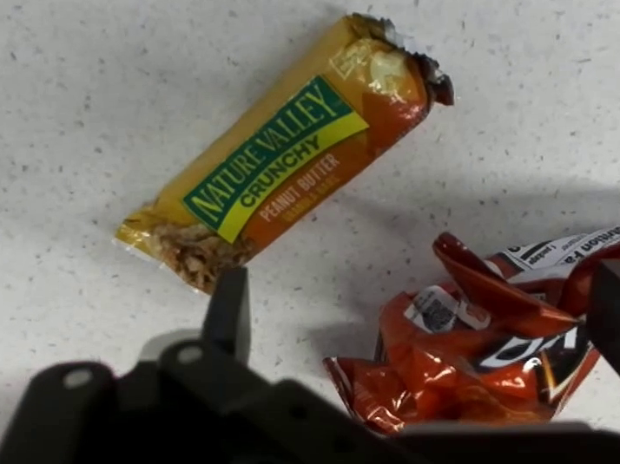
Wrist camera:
[request] I'm about to grab the yellow-orange granola bar located at (x=279, y=153). How wide is it (cm)? Round it. Digits only.
[reply] 4
[request] how long is the yellow-orange granola bar located at (x=279, y=153)
Give it in cm. Round it. Digits only.
[reply] 12
[request] distance from camera to the crumpled red-orange chip bag located at (x=478, y=345) (cm)? Round it. Digits only.
[reply] 22
[request] How far back from the lens is the yellow-orange granola bar located at (x=279, y=153) (cm)? Round it. Digits only.
[reply] 22
